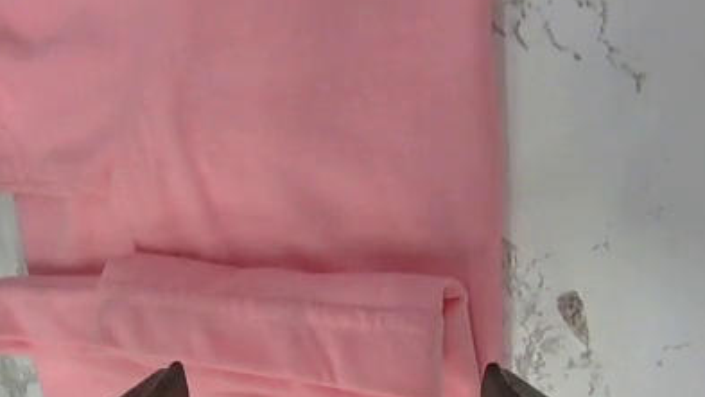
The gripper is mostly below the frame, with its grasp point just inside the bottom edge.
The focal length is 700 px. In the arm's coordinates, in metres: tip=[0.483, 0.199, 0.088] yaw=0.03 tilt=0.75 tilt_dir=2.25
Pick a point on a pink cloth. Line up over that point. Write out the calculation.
Pink cloth: at (219, 63)
Where the gripper would land: (410, 328)
Error right in the picture ≈ -0.078 m
Error up in the picture ≈ 0.067 m
Picture right, in the arm's axes = (cos(yaw), sin(yaw)) = (cos(0.03), sin(0.03)) = (1.000, 0.030)
Picture up, in the arm's axes = (-sin(yaw), cos(yaw)) = (-0.030, 1.000)
Move = error right × picture right + error up × picture up = -0.078 × (1.000, 0.030) + 0.067 × (-0.030, 1.000) = (-0.080, 0.065) m
Target = tip + move = (0.483, 0.199) + (-0.080, 0.065) = (0.403, 0.264) m
Distance to move = √((-0.080)² + 0.065²) = 0.103 m
Lined up before moving (within 0.02 m)? 0.103 ≥ 0.02, so no
